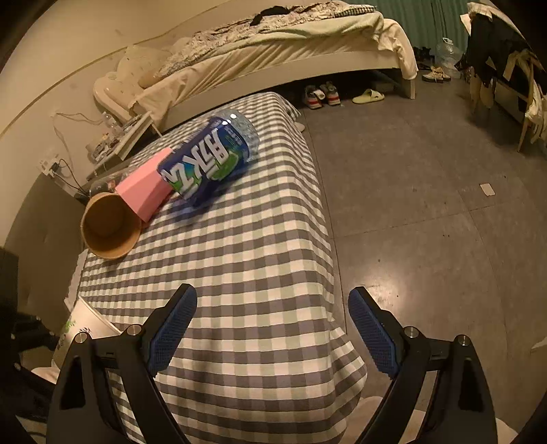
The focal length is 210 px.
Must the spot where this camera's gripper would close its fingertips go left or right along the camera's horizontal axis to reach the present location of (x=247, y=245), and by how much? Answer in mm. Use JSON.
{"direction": "left", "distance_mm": 24}

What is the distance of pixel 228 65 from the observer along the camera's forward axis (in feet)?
3.158

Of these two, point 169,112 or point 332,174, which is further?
point 169,112

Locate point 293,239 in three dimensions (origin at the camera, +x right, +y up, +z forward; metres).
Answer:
(0.017, -0.009, 0.172)

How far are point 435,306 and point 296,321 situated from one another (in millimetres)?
628

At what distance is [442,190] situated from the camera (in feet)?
2.166

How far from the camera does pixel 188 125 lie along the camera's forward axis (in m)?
0.399

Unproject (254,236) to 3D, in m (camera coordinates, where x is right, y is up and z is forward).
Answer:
(-0.016, -0.007, 0.186)

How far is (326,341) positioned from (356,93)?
1642 millimetres

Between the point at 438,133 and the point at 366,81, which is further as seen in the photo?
the point at 366,81

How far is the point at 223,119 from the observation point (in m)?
0.200

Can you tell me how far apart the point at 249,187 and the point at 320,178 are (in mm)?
738

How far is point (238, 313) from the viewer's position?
152mm

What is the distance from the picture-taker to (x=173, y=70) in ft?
3.335

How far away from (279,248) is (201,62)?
1.398 m

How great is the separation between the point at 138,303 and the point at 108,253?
0.319ft

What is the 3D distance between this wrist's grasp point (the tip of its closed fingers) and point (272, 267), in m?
0.035

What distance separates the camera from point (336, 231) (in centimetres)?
74.2

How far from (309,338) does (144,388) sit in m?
0.110

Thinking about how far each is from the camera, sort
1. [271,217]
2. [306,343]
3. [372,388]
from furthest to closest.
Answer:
[372,388], [271,217], [306,343]

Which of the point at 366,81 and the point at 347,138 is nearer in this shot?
the point at 347,138

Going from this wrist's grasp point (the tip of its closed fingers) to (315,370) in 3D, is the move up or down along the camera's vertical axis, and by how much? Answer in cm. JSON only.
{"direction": "down", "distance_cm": 5.6}

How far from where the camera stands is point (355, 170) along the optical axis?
2.826ft

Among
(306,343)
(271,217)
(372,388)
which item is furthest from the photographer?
(372,388)

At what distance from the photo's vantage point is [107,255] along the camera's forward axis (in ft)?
0.719

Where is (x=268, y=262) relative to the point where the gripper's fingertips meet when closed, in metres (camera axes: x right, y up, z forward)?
(-0.005, 0.010, 0.039)

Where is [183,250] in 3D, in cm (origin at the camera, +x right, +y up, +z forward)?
(-9.4, -2.3, 20.6)
